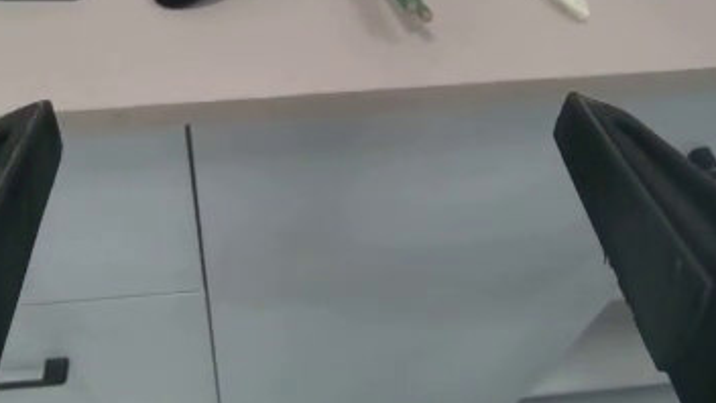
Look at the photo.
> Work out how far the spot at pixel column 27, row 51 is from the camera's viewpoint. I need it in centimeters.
About 35.2 cm
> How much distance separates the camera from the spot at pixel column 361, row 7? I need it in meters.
About 0.409 m
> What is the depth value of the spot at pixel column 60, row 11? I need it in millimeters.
About 374 mm
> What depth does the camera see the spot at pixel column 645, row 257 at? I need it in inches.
About 4.2 in
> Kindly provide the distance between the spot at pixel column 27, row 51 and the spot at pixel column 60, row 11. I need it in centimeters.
About 3.8 cm
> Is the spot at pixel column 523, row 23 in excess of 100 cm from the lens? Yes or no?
No
